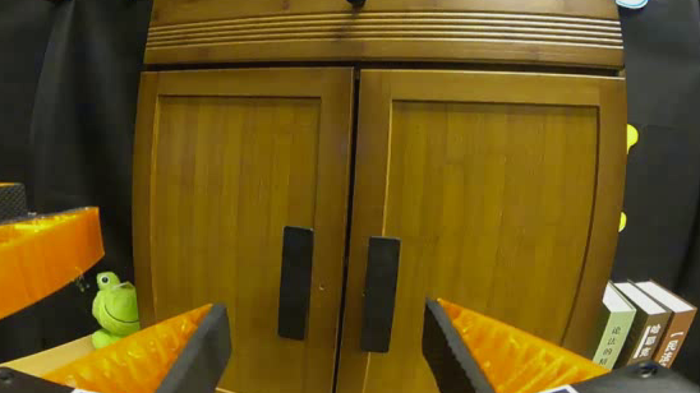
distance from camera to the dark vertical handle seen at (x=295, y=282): 40.9 cm
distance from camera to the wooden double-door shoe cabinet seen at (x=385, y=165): 40.3 cm
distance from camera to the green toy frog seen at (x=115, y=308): 59.5 cm
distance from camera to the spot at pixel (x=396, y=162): 40.2 cm
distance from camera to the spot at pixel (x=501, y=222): 38.9 cm
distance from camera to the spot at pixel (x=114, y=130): 91.2 cm
